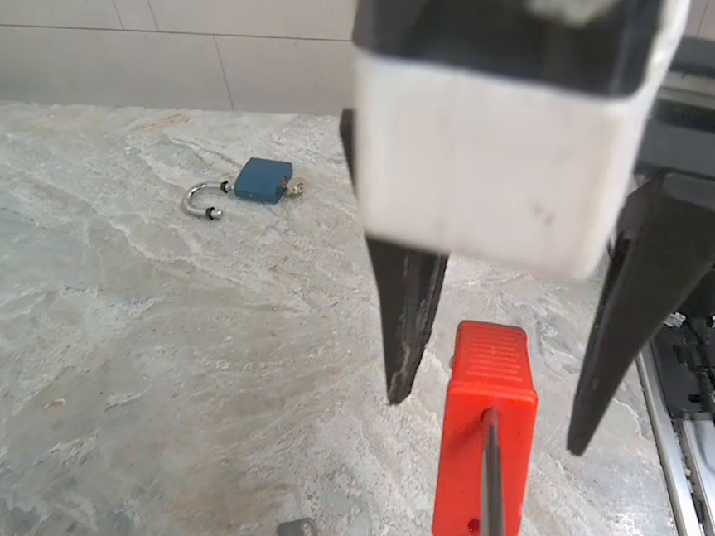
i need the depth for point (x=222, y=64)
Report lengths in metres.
0.694 metres.
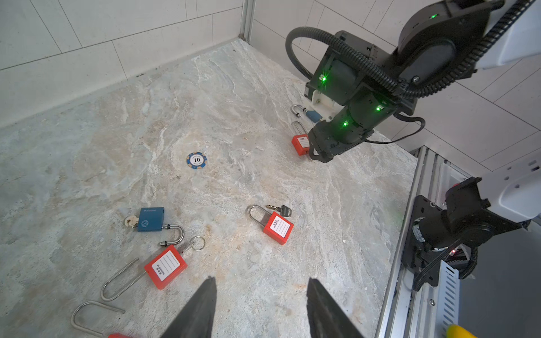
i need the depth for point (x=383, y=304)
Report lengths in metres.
0.340 metres.
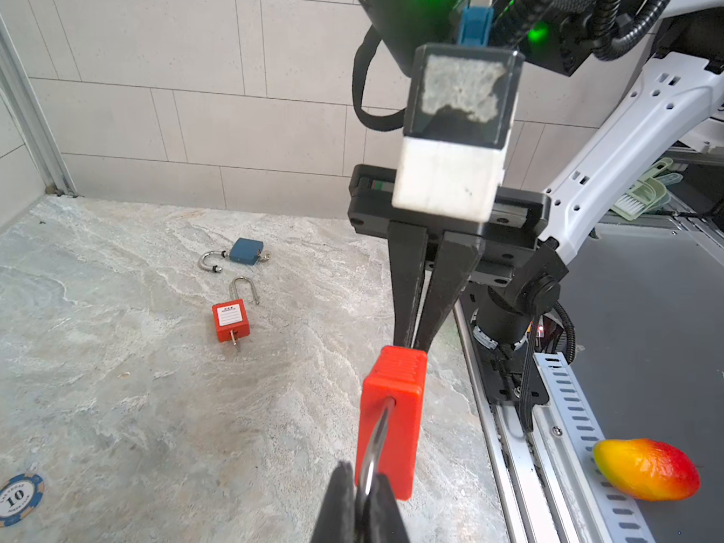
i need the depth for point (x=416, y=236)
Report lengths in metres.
0.180 metres.
